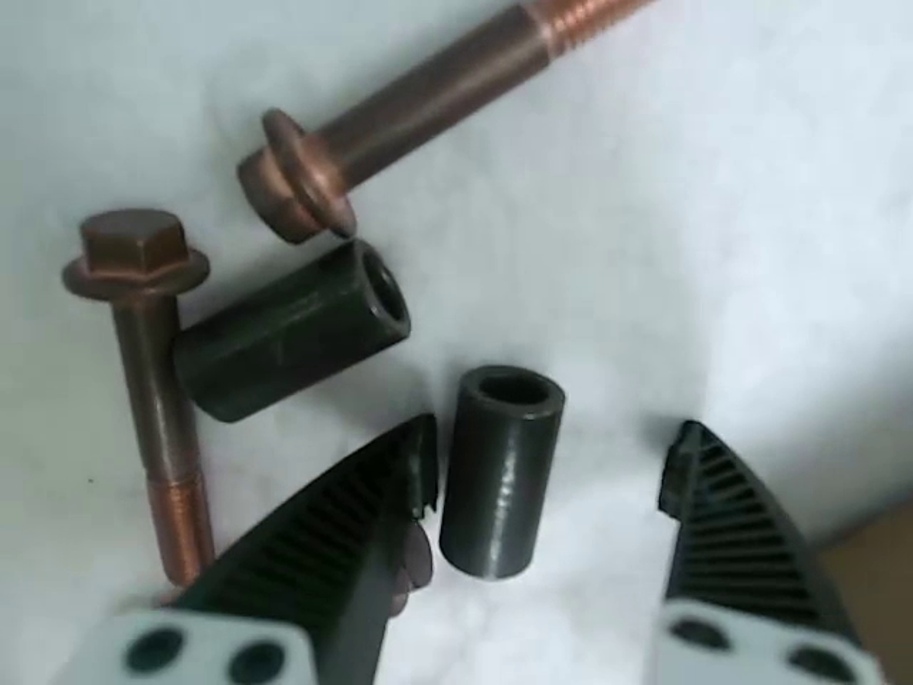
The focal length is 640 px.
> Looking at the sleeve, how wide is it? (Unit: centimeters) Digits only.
1.7
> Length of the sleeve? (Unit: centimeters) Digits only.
3.6
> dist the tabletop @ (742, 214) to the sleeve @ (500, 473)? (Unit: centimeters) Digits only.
5.6
